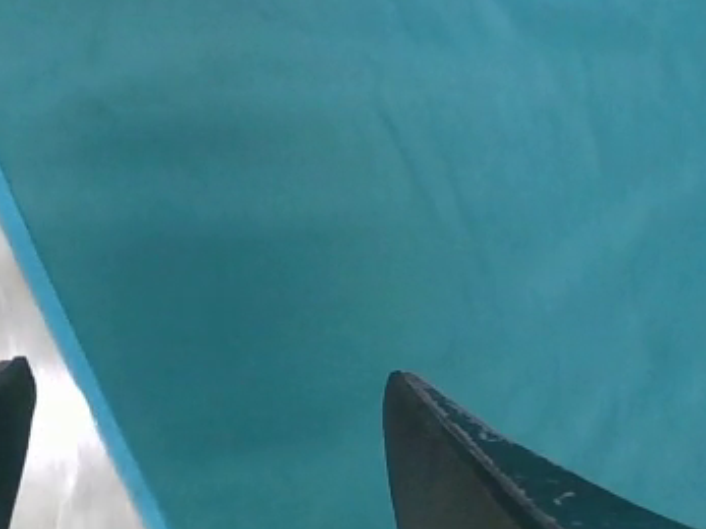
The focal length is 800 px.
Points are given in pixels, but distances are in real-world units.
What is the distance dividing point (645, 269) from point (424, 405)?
282 millimetres

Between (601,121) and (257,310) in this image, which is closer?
(257,310)

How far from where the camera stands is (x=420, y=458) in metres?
0.121

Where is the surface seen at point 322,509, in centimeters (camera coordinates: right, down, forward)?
(-1.4, 10.7, 34.6)

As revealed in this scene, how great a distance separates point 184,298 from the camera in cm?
31.2

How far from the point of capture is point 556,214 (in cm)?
35.8

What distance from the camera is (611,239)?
1.209ft

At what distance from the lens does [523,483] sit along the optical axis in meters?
0.094

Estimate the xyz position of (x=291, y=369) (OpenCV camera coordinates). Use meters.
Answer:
(-0.026, 0.044, 0.331)

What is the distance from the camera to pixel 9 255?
0.288 m

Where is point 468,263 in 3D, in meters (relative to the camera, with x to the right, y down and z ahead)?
(0.048, 0.000, 0.349)

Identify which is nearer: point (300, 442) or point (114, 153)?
point (114, 153)

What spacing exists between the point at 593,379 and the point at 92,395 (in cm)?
22.3

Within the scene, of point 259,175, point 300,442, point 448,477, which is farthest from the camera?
point 300,442

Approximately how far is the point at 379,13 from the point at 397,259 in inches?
3.87

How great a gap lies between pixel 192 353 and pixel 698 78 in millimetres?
247

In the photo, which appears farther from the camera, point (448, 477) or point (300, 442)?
point (300, 442)

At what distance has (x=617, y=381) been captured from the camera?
15.06 inches

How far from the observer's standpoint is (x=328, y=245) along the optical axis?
1.075 ft

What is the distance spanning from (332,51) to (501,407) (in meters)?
0.172

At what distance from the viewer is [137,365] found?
310mm

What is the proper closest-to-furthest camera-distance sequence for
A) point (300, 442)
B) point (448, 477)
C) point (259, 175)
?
point (448, 477) → point (259, 175) → point (300, 442)

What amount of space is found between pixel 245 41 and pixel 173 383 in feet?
0.451
